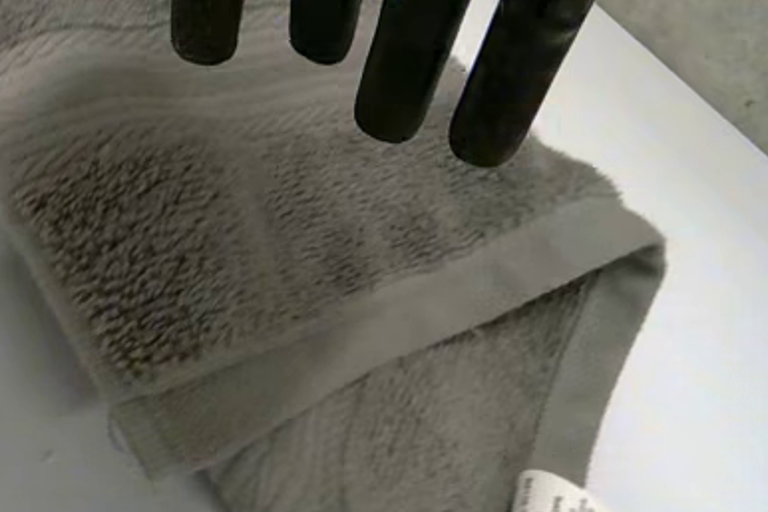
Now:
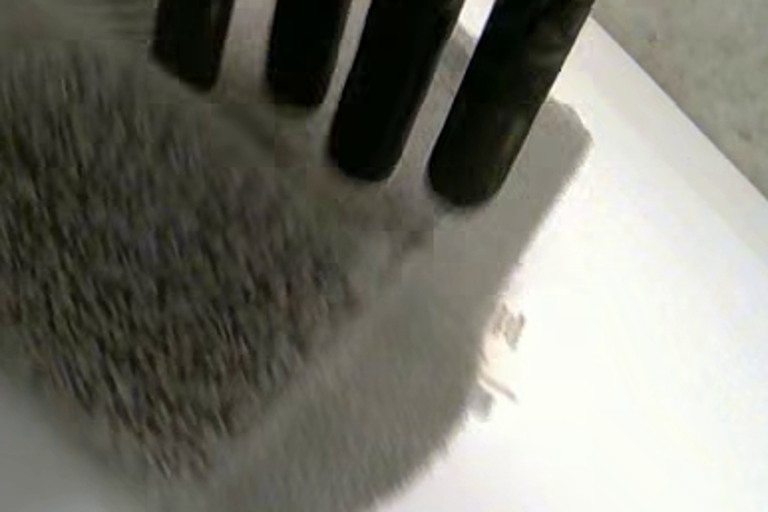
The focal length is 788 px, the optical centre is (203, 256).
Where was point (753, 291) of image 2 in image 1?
out of view
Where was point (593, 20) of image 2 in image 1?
[689, 87]
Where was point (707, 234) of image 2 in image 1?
out of view
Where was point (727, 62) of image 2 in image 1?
out of view
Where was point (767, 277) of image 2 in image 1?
out of view
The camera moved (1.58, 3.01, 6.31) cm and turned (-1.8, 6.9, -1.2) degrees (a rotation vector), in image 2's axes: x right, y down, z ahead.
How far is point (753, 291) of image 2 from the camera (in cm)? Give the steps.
In image 1: out of view, so can't triangulate
Depth ≈ 38.0 cm
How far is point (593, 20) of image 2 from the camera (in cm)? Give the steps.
In image 1: (689, 87)
Lens distortion: small
With the camera's turn undone = (689, 87) rotated by (1.8, -6.9, 1.2) degrees = (573, 81)
Shift in y = 81 − 20 = 61 px
Pixels from centre = 81 − 256 = -175 px
Depth = (focal length × move down − pixels from centre × move ahead) ÷ shift = (788 × 3.01 − (-175) × 6.31) ÷ 61 = (2371.88 − (-1104.25)) ÷ 61 = 3476.13 ÷ 61 = 57.0 cm
